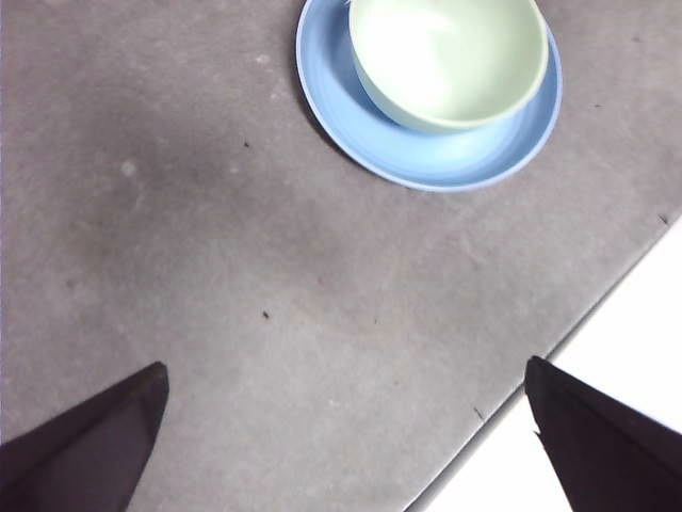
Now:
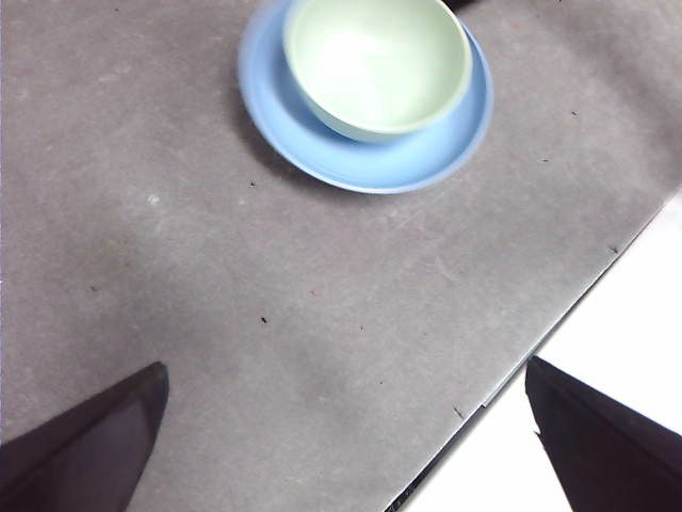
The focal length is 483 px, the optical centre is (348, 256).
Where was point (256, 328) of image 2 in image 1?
[257, 324]
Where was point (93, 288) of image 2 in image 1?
[68, 283]
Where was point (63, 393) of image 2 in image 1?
[48, 405]
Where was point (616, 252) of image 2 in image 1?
[665, 223]
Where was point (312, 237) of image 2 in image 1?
[319, 212]
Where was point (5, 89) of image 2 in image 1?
out of view
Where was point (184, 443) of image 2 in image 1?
[185, 455]
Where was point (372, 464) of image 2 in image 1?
[385, 471]
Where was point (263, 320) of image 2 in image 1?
[265, 315]
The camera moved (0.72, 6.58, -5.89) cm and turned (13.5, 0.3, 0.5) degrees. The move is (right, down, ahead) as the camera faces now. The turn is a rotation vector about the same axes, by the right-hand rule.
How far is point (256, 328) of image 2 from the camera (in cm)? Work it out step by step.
Match in image 1: (257, 324)
Lens distortion: small
With the camera's turn undone = (257, 324) rotated by (-13.5, -0.3, -0.5) degrees = (250, 447)
Shift in y = 447 - 328 = 119 px
Pixels from centre = 447 - 256 = 191 px
Depth = (focal length × move down - pixels from centre × move ahead) / shift = (483 × 6.58 - 191 × (-5.89)) / 119 = (3178.14 - (-1124.99)) / 119 = 4303.13 / 119 = 36.2 cm
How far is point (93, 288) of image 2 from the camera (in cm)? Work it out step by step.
Match in image 1: (68, 283)
Lens distortion: small
With the camera's turn undone = (68, 283) rotated by (-13.5, -0.3, -0.5) degrees = (53, 404)
Shift in y = 404 - 288 = 116 px
Pixels from centre = 404 - 256 = 148 px
Depth = (focal length × move down - pixels from centre × move ahead) / shift = (483 × 6.58 - 148 × (-5.89)) / 116 = (3178.14 - (-871.72)) / 116 = 4049.86 / 116 = 34.9 cm
